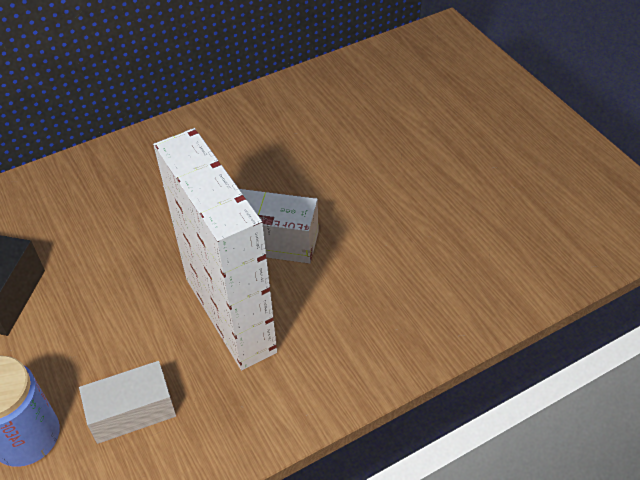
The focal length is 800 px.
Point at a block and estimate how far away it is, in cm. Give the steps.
Position in the image: (126, 402)
Edges: (85, 416), (167, 389)
Apparent size = √((167 − 85)² + (416 − 389)²) = 86 px
Actual size ≈ 10.4 cm
Depth = focal length × actual size ÷ apparent size = 800 × 10.4 ÷ 86 = 96.7 cm
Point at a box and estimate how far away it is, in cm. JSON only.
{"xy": [219, 246], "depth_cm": 89.4}
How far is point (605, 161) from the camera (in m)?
1.343
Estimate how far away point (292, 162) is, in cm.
135.6
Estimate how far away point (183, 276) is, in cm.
120.5
